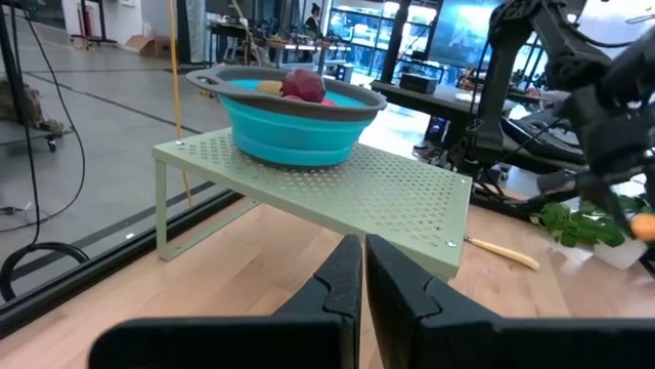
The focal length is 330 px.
**Depth-wise, the surface at [561, 161] or the surface at [184, 19]: which comes first?**
In the comparison between the surface at [561, 161] and the surface at [184, 19], the closer to the camera is the surface at [561, 161].

**Say the depth of the surface at [17, 82].**
The picture puts the surface at [17, 82] at a depth of 7.4 feet.

**Give me the direct distance from the surface at [44, 140] to the surface at [28, 39].**
The segment joining the surface at [44, 140] and the surface at [28, 39] has a length of 10.3 feet.

**Estimate the camera's range to the surface at [44, 140].**
Judging by eye, the surface at [44, 140] is 8.2 feet from the camera.

**What's the depth to the surface at [28, 39]?**
Looking through the camera, the surface at [28, 39] is about 14.5 feet away.

**What depth would a depth sensor at the camera report for the surface at [624, 87]?**
The distance between the lens and the surface at [624, 87] is 1.3 feet.

